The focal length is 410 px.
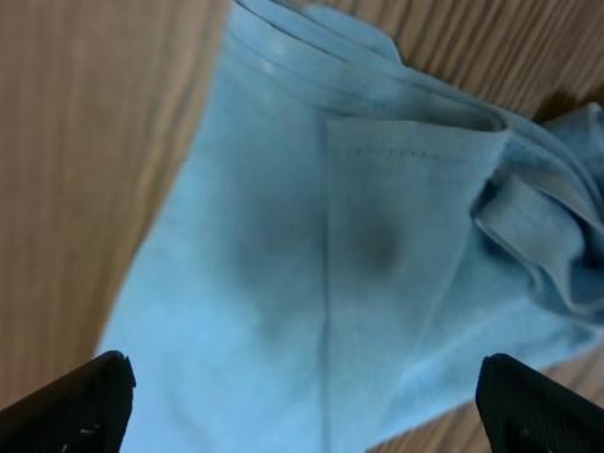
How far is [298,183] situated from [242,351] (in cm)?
7.5

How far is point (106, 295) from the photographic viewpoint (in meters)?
0.186

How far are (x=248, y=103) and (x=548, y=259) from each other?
0.344 ft

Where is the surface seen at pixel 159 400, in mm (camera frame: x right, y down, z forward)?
(-63, 77, 181)

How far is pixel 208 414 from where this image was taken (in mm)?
181

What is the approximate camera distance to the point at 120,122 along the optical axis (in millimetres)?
157

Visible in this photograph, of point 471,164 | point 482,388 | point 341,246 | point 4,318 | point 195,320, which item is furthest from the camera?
point 4,318

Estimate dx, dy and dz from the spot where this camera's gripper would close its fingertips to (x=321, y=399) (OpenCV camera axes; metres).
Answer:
(0.008, 0.038, 0.076)

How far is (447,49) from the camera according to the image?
5.12 inches

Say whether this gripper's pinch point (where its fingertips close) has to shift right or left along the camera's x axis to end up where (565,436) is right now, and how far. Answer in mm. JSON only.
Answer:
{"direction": "right", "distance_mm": 42}

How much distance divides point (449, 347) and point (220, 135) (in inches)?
4.70

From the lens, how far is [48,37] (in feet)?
0.494

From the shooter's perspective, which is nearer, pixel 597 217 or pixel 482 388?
pixel 482 388

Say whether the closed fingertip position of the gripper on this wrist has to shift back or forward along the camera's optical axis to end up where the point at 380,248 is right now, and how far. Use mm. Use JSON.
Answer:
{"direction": "forward", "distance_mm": 42}

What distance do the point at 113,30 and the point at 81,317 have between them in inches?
5.07

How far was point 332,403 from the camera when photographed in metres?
0.166

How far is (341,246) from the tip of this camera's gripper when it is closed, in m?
0.055

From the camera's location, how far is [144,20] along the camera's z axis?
0.143m

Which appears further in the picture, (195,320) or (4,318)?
(4,318)

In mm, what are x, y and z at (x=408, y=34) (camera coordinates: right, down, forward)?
(34, -62, 130)

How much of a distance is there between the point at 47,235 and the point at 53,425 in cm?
13.8

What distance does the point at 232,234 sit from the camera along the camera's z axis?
0.511 ft

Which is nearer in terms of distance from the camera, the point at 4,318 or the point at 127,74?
the point at 127,74

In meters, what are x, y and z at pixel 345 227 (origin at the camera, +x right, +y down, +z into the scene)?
(0.015, 0.000, 0.138)

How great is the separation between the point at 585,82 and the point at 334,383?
13.7cm

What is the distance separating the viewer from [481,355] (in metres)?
0.162

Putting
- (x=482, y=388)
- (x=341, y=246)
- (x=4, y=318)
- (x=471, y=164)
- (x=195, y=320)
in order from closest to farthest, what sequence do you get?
(x=482, y=388) < (x=471, y=164) < (x=341, y=246) < (x=195, y=320) < (x=4, y=318)
